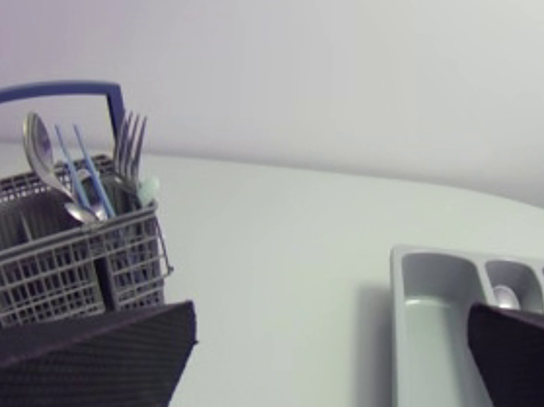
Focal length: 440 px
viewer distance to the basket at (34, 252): 28.8 centimetres
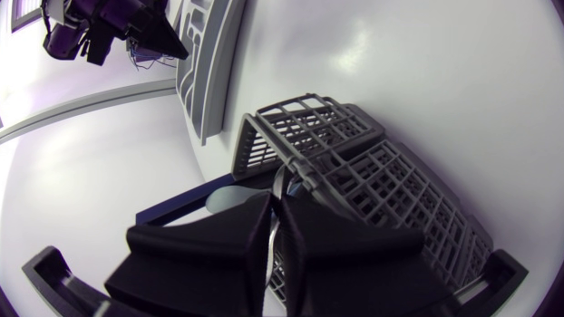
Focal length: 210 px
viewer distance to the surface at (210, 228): 5.4 centimetres
